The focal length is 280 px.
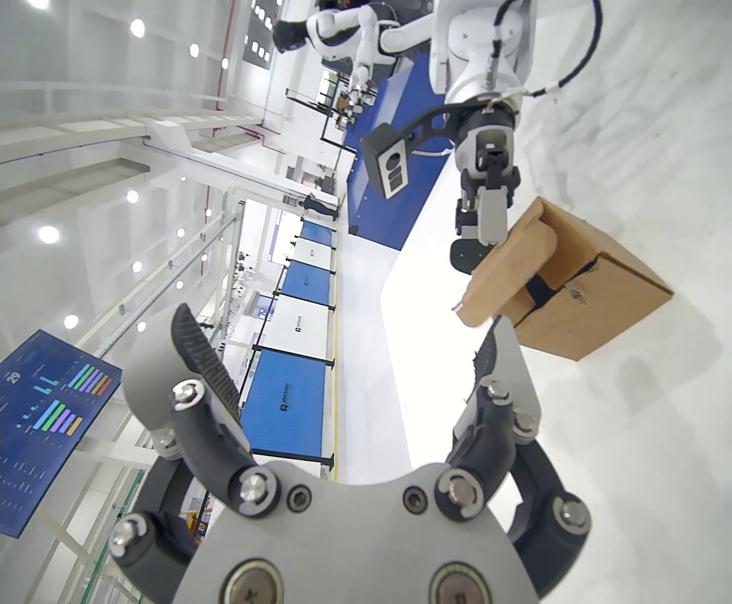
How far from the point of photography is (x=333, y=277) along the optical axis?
19.090ft

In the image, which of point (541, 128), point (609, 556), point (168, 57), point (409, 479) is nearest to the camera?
point (409, 479)

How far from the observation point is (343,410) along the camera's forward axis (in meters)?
3.023

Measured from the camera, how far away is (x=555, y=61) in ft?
1.054

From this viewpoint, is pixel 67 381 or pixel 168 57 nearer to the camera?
pixel 67 381

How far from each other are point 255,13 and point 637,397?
9.194 m

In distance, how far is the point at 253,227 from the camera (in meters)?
6.639

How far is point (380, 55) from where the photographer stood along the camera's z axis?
1.786 metres

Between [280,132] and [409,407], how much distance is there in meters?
8.686

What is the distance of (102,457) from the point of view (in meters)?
2.541

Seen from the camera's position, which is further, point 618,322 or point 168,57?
point 168,57

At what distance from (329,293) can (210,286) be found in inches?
146.91

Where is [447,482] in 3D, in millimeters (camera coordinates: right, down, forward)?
(20, 38, 59)

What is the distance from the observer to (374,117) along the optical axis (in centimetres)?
104.0

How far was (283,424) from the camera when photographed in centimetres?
302.2

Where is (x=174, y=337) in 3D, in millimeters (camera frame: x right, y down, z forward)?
(-56, 9, 82)

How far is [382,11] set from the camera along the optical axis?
1679 mm

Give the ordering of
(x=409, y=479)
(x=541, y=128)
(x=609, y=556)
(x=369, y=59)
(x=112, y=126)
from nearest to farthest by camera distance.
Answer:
(x=409, y=479) → (x=609, y=556) → (x=541, y=128) → (x=369, y=59) → (x=112, y=126)

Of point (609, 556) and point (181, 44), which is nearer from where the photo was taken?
point (609, 556)

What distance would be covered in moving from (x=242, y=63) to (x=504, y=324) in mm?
9329

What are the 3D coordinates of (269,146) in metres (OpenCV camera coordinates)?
(-2.448, -4.574, 7.527)

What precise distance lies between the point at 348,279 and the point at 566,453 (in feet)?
14.667

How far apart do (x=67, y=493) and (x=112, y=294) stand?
352.4cm
